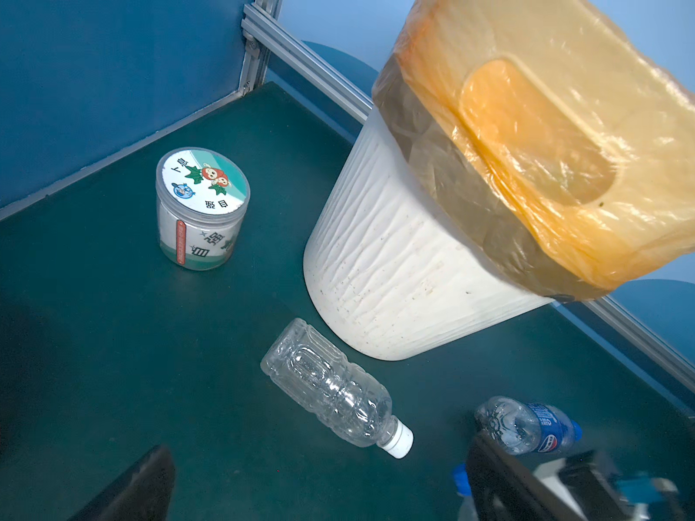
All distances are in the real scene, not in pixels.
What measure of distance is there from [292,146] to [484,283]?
0.377 m

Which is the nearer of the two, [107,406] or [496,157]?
[496,157]

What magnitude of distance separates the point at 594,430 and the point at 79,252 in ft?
2.437

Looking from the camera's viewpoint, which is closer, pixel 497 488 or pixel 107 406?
pixel 497 488

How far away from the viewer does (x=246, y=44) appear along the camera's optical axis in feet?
1.622

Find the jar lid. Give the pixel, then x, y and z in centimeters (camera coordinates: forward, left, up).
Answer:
(202, 186), at (25.1, 13.0, 6.1)

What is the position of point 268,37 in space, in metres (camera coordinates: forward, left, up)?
(0.469, 0.127, 0.326)

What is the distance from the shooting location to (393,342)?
319mm

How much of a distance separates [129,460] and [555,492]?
1.000ft

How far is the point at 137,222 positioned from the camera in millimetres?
291

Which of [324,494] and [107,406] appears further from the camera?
[324,494]

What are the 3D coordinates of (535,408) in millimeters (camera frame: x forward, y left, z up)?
(373, -226, -170)

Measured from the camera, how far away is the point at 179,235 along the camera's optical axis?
0.259m

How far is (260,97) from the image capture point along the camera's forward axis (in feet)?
1.674

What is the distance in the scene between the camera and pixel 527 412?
361mm

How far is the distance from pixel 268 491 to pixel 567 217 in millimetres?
282

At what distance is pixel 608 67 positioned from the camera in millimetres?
139

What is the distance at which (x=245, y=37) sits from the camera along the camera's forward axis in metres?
0.487
